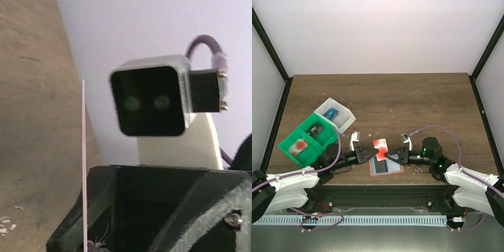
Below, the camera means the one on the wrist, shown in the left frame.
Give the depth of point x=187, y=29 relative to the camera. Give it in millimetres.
685 millimetres
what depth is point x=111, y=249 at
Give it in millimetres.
187 millimetres
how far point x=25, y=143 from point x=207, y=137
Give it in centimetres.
25.6 centimetres
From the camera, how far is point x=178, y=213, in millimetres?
145 millimetres
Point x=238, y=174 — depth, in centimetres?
17.1 centimetres
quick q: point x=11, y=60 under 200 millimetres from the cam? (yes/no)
No
